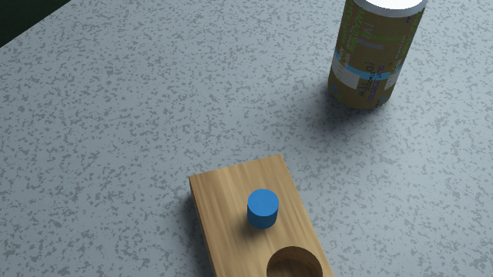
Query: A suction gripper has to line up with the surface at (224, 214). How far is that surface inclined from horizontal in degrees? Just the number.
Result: 0
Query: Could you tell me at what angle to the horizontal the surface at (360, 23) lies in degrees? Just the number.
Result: 90
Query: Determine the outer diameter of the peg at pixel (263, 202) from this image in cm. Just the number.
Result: 2.4
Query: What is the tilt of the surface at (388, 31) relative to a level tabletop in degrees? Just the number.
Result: 90
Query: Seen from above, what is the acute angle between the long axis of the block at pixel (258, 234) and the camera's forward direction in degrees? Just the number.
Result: 19
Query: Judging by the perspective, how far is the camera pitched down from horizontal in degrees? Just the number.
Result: 53
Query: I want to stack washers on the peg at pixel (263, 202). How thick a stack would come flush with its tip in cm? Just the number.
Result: 2.1
